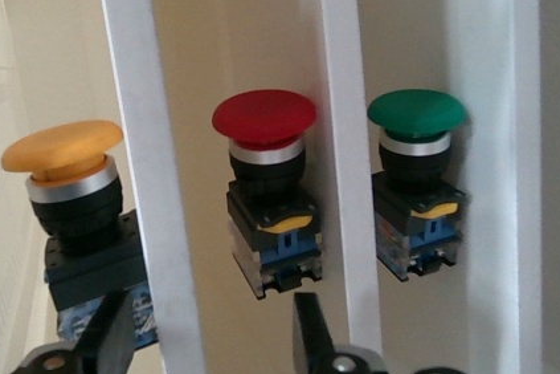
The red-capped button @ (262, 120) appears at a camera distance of 185 mm.
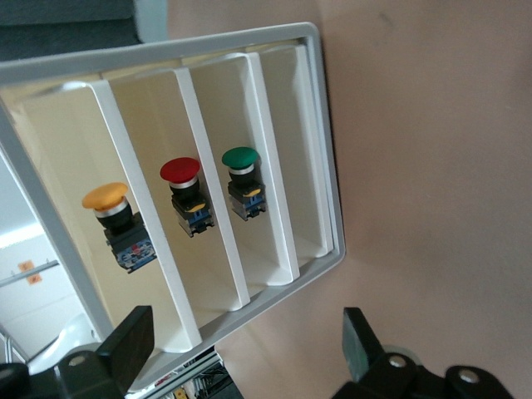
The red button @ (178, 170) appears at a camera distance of 310 mm.
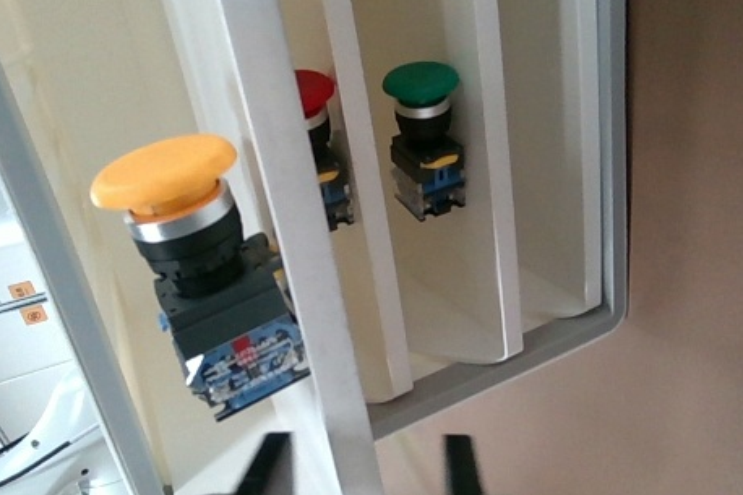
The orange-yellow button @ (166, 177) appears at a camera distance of 199 mm.
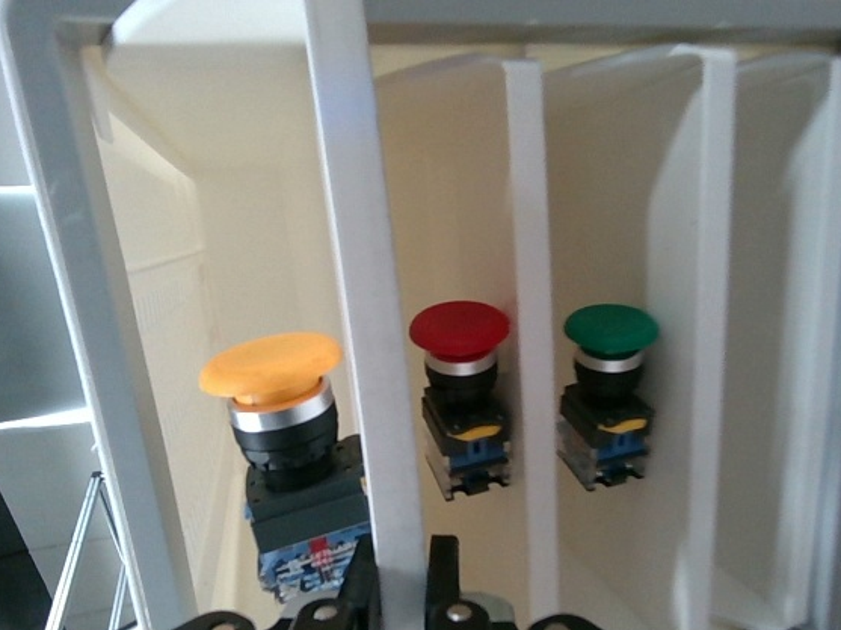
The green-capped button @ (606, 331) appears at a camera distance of 242 mm.
